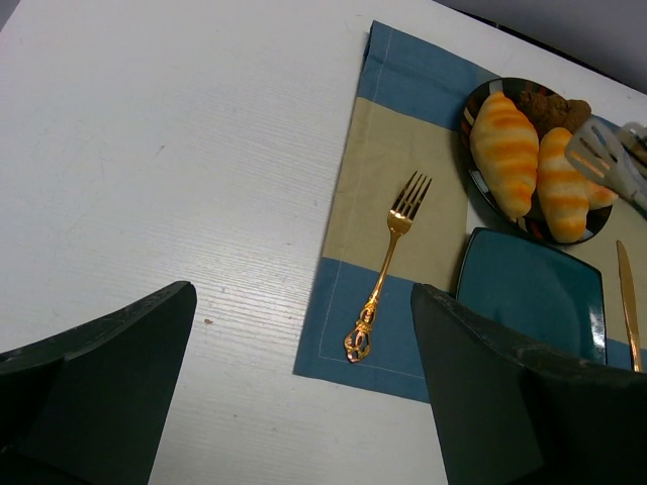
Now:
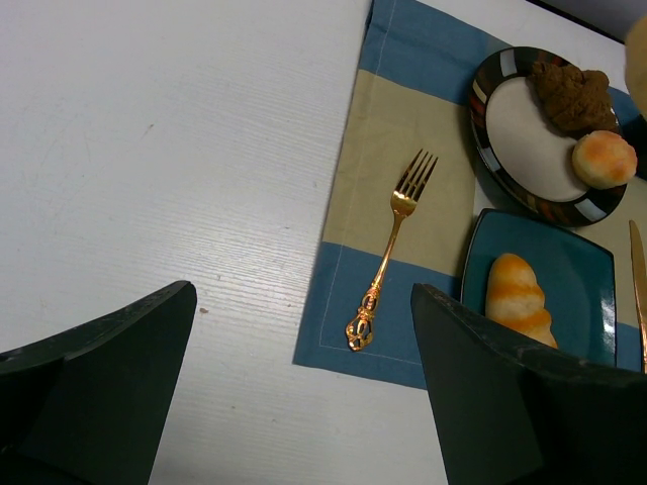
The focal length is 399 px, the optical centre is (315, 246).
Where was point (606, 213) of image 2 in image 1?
[592, 233]
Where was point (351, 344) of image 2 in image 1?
[349, 355]
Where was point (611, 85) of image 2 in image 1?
[593, 113]
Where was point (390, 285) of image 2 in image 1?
[387, 299]
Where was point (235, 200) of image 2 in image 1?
[239, 217]
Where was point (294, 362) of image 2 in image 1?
[294, 372]
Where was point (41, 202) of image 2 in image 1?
[58, 217]
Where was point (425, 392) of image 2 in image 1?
[422, 399]
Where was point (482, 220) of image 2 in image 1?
[475, 238]
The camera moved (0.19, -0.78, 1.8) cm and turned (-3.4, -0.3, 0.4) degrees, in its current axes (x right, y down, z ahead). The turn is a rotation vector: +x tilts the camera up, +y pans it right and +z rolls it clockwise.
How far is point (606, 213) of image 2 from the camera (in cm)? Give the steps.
Match in image 1: (592, 233)
Lens distortion: small
With the camera's turn undone = (592, 233) rotated by (3.4, 0.3, -0.4) degrees = (596, 207)
Shift in x = 596 - 606 = -10 px
Pixels from centre = 596 - 315 = 281 px
Depth = (focal length * move right - pixels from centre * move ahead) / shift = (399 * 0.19 - 281 * 1.8) / (-10) = (75.81 - 505.8) / (-10) = -429.99 / (-10) = 43.0 cm
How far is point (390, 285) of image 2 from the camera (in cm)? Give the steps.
Match in image 1: (387, 299)
Lens distortion: small
With the camera's turn undone = (387, 299) rotated by (3.4, 0.3, -0.4) degrees = (389, 275)
Shift in y = 275 - 285 = -10 px
Pixels from centre = 275 - 246 = 29 px
Depth = (focal length * move down - pixels from centre * move ahead) / shift = (399 * (-0.78) - 29 * 1.8) / (-10) = (-311.22 - 52.2) / (-10) = -363.42 / (-10) = 36.3 cm
